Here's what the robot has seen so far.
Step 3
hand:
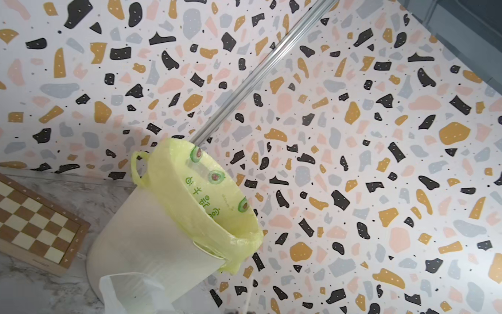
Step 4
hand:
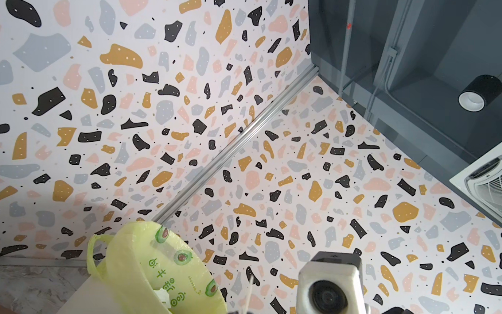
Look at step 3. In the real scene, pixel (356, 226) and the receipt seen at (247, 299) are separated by 0.375 metres, point to point.
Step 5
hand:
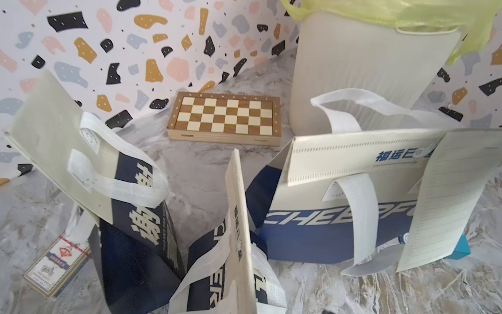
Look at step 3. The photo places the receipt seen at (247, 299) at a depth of 0.698 metres.
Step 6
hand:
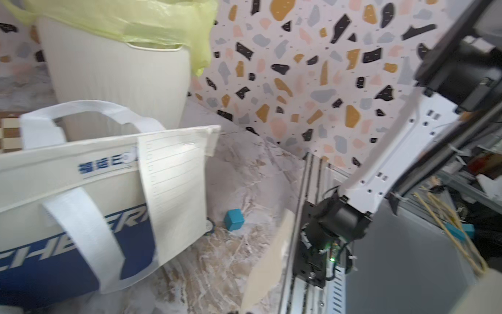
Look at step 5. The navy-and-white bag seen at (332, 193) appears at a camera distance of 0.203 metres.
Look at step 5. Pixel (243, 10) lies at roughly 0.625 metres from the camera.
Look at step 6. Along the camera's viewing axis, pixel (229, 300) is 0.390 metres out.
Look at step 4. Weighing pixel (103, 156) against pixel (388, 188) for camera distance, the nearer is pixel (103, 156).
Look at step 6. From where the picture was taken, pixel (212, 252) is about 0.438 metres away.
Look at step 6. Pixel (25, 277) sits 0.203 metres from the camera.
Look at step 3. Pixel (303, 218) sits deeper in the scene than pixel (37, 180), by 0.199 metres.
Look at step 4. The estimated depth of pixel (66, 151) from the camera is 0.482 metres.
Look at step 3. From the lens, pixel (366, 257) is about 0.653 metres away.
